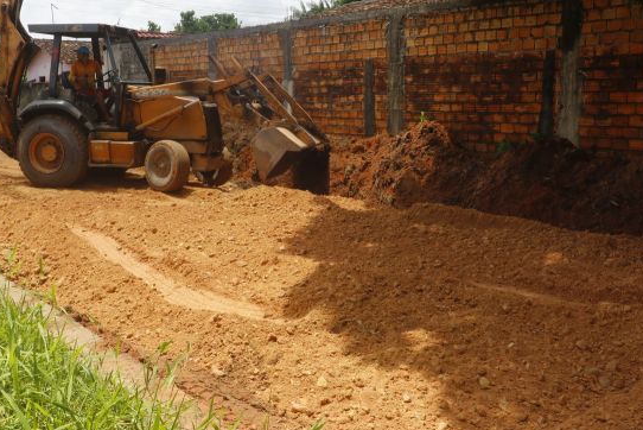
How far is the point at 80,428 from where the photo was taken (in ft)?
8.37

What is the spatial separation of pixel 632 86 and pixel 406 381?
4.69 metres

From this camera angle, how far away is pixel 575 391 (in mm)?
3676

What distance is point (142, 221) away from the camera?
23.5 feet

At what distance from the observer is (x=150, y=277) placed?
568 cm

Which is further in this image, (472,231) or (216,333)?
(472,231)

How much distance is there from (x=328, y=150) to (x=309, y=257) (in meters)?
3.56

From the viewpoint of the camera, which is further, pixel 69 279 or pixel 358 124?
pixel 358 124

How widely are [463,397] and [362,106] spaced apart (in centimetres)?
682

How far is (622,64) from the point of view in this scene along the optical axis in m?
7.08

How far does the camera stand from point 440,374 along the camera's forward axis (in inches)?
151

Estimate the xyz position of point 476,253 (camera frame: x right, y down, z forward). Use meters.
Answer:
(1.22, 0.30, 5.55)

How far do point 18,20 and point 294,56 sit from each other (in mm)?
4162

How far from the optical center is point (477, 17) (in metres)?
8.35

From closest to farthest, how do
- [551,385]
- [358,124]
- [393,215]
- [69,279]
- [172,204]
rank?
[551,385] < [69,279] < [393,215] < [172,204] < [358,124]

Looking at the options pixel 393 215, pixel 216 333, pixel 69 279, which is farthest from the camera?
pixel 393 215

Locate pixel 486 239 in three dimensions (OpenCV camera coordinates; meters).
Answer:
(1.37, 0.20, 5.84)

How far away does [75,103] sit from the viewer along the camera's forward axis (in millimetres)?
9372

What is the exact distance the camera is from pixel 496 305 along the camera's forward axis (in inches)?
181

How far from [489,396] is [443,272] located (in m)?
1.68

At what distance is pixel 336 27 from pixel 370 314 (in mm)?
6553

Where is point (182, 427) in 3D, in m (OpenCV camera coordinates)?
(-0.58, 0.88, 2.86)

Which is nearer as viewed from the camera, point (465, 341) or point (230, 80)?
point (465, 341)
